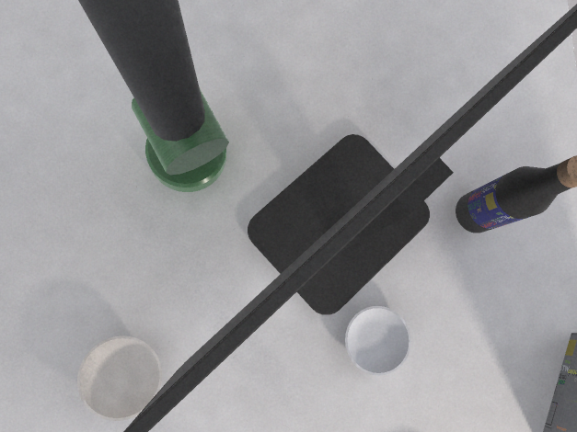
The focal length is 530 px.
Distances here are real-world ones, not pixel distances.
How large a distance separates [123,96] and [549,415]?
726mm

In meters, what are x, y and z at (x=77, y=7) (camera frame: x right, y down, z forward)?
(-0.295, -0.292, 0.740)

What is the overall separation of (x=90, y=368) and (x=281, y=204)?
1.026 ft

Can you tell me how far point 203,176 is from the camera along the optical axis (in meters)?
0.682

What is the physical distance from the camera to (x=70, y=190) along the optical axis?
693 mm

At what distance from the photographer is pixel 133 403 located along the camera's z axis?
64.4 cm

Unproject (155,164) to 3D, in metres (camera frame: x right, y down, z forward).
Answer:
(-0.171, -0.067, 0.677)

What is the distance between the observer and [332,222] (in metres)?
0.716

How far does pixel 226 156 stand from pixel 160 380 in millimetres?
302

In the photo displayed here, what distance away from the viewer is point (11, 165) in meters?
0.690

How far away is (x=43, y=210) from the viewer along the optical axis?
2.245ft

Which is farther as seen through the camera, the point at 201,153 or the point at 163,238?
the point at 163,238

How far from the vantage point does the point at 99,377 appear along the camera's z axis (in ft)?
2.130

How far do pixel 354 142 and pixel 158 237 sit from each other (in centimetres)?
30.0

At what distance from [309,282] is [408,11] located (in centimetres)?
44.4

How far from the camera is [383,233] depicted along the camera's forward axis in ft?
2.368

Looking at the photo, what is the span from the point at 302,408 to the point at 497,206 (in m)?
0.355

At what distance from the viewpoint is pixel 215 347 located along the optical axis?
270mm

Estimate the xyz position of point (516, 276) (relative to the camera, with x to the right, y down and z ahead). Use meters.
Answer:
(0.325, 0.086, 0.744)
